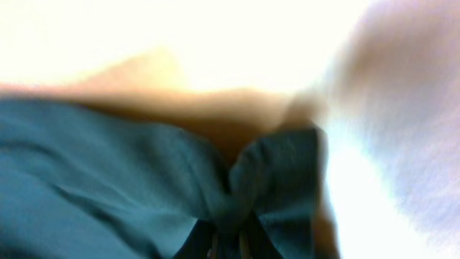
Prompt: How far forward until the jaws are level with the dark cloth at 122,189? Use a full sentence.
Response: The forward distance from the fingertips along the tool axis to the dark cloth at 122,189 is 66 millimetres.

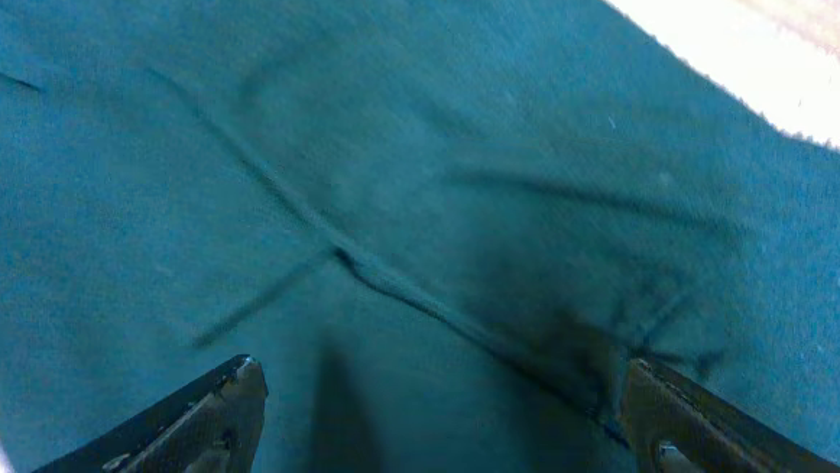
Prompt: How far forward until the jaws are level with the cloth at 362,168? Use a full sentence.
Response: The forward distance from the fingertips along the tool axis to the cloth at 362,168 is 50 millimetres.

